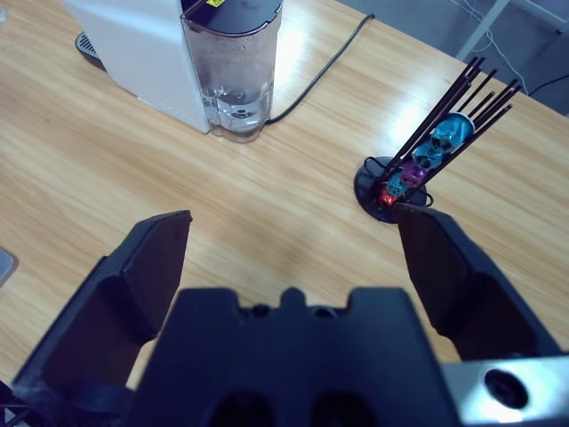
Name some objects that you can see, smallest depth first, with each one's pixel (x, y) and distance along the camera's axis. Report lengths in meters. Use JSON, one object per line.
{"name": "white coffee machine", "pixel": [208, 65], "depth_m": 0.281}
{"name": "gray smartphone", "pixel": [8, 261], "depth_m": 0.298}

